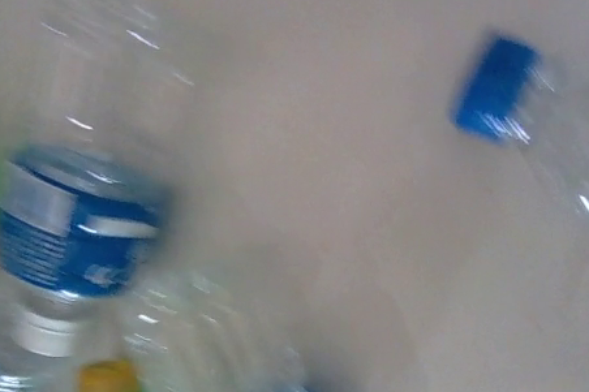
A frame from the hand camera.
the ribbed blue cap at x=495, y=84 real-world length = 3.0 centimeters
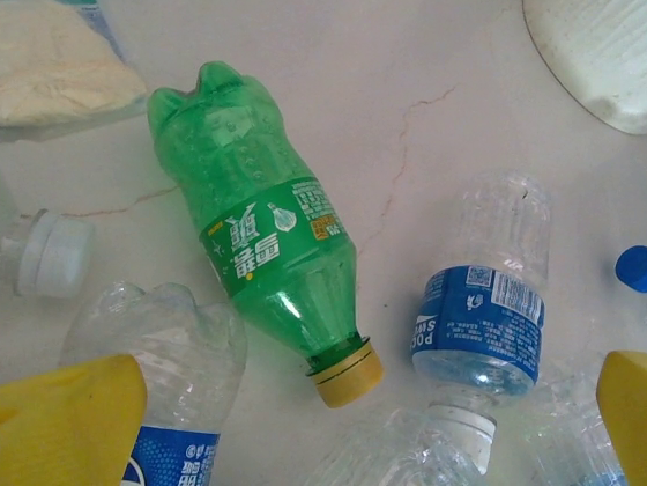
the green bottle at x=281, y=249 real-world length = 14.9 centimeters
